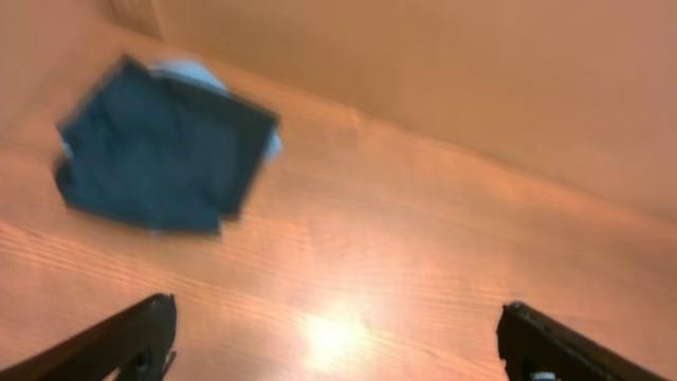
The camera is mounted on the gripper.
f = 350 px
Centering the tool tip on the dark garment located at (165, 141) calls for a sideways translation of 23 cm to the left.
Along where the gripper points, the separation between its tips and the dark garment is 36 cm.
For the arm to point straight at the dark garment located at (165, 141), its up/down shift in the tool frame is 7 cm down.
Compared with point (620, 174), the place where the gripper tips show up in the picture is lower.
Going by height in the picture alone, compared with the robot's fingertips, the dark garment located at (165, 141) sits higher.
